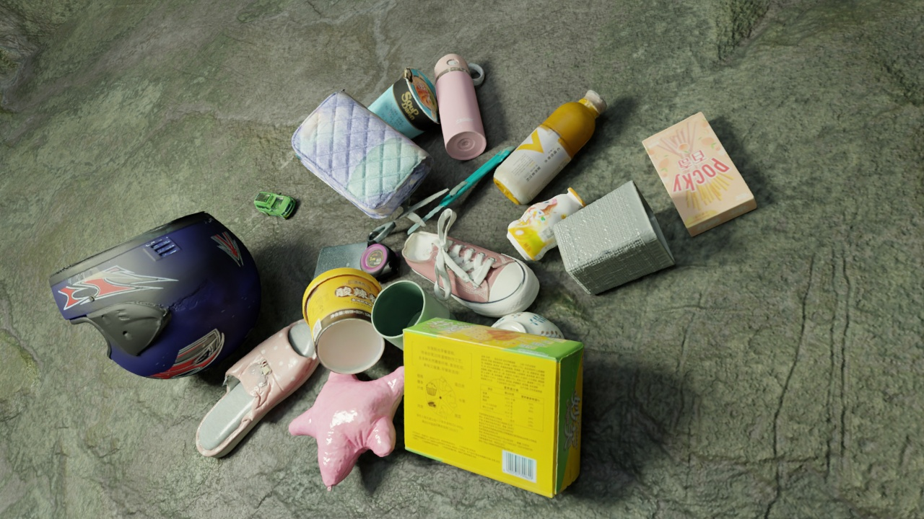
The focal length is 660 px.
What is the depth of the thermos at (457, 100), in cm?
109.2
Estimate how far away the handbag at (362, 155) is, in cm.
102.9
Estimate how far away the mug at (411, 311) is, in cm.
89.7
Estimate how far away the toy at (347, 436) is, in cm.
89.0
